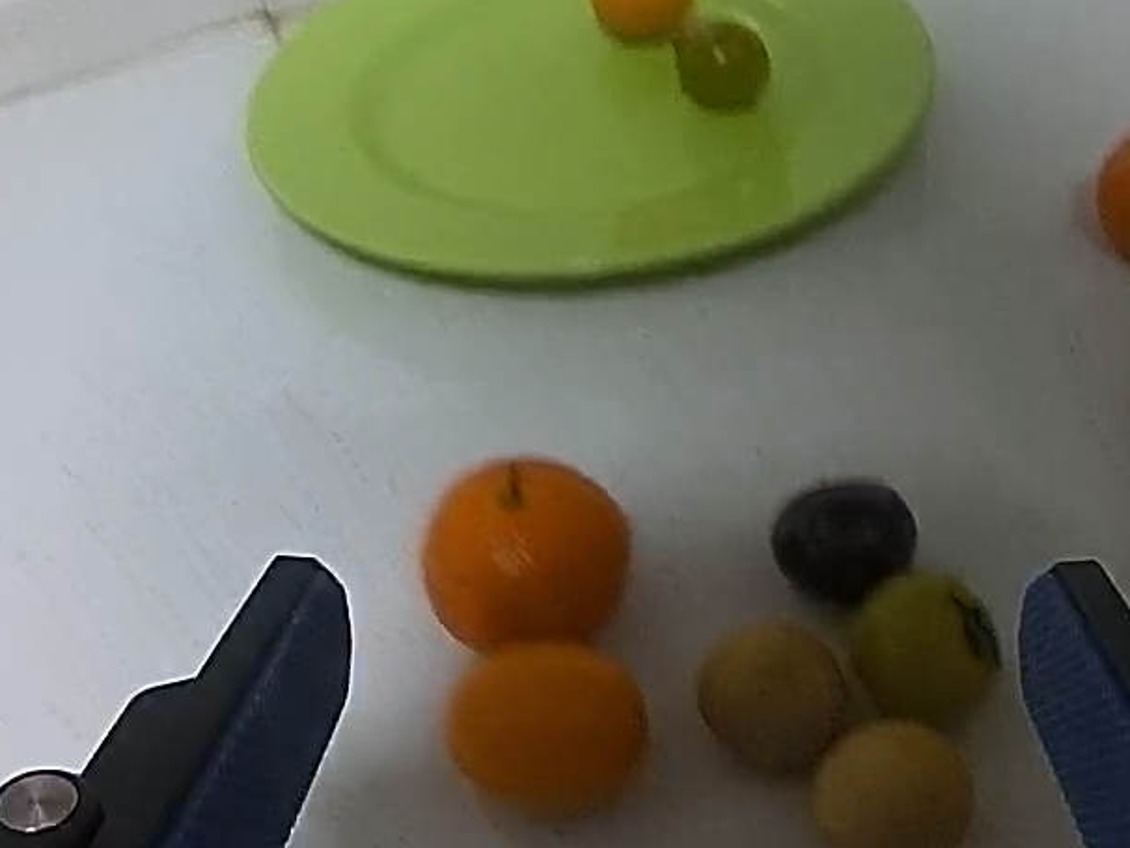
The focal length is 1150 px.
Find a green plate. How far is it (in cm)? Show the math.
Location: (474, 151)
Edges: (245, 134), (934, 68)
Apparent size = √((934 - 245)² + (134 - 68)²) = 692 px
Real size ≈ 21.2 cm
Distance from the camera = focal length · real size / apparent size = 1150 · 21.2 / 692 = 35.2 cm
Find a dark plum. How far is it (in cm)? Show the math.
Location: (843, 541)
Edges: (786, 578), (900, 498)
Apparent size = √((900 - 786)² + (578 - 498)²) = 139 px
Real size ≈ 2.7 cm
Distance from the camera = focal length · real size / apparent size = 1150 · 2.7 / 139 = 22.3 cm
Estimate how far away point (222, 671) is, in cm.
9.1
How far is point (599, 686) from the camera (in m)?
0.184
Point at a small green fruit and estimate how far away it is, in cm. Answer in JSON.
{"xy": [722, 66], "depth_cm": 34.2}
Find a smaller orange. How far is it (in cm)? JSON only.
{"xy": [545, 727], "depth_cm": 17.8}
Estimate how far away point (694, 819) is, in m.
0.188
